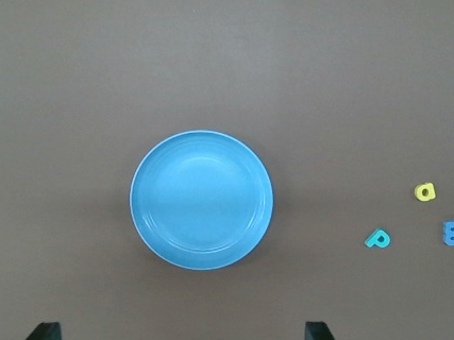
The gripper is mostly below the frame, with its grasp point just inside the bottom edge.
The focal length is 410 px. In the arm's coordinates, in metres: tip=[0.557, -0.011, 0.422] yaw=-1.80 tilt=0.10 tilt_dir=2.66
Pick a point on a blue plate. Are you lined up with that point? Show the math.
Blue plate: pixel (201, 194)
Spot straight below the gripper: (210, 165)
Gap right in the picture ≈ -0.014 m
Gap up in the picture ≈ -0.042 m
Picture right, in the arm's axes = (cos(yaw), sin(yaw)) = (cos(-1.80), sin(-1.80)) = (-0.227, -0.974)
Picture up, in the arm's axes = (-sin(yaw), cos(yaw)) = (0.974, -0.227)
Move = gap right × picture right + gap up × picture up = -0.014 × (-0.227, -0.974) + (-0.042) × (0.974, -0.227) = (-0.038, 0.023) m
New position = tip + move = (0.557, -0.011) + (-0.038, 0.023) = (0.519, 0.012) m
Distance to move = √((-0.038)² + 0.023²) = 0.044 m
Lined up (within 0.02 m)? 0.044 ≥ 0.02, so no
